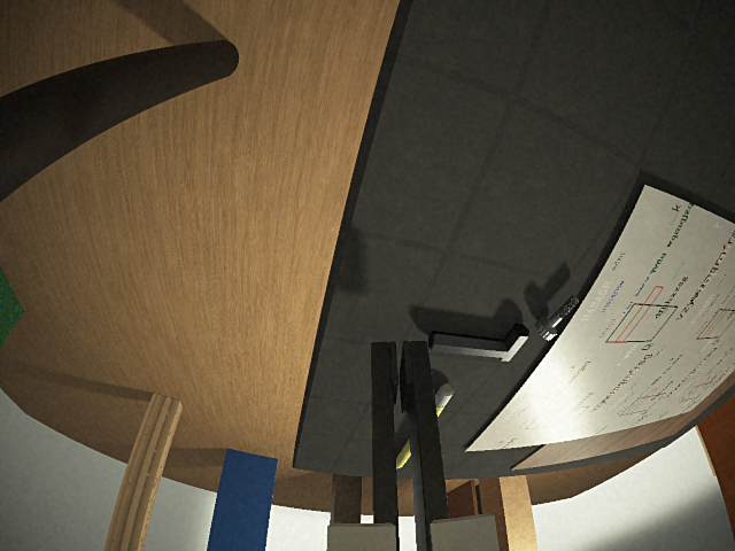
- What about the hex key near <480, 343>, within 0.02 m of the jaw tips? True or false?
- false
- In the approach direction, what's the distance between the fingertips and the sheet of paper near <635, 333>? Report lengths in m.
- around 0.010 m
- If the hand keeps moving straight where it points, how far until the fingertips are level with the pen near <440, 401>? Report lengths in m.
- around 0.007 m
